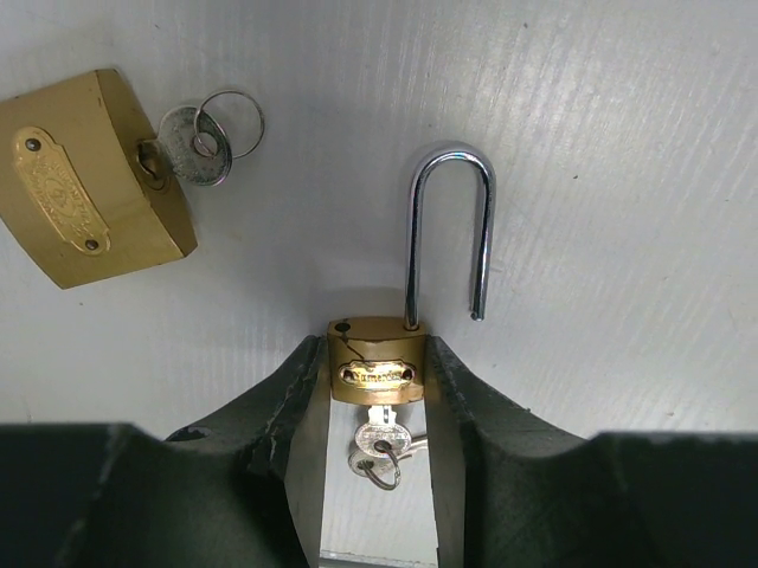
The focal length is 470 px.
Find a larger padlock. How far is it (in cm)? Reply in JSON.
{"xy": [89, 178], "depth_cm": 11.0}
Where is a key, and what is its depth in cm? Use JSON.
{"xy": [379, 447], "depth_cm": 16.7}
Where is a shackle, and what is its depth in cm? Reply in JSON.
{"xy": [449, 226], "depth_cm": 13.2}
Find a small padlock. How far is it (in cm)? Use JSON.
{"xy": [378, 369], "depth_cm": 13.7}
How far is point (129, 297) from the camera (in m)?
0.145
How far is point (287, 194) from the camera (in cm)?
12.9
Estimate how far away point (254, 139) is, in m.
0.121
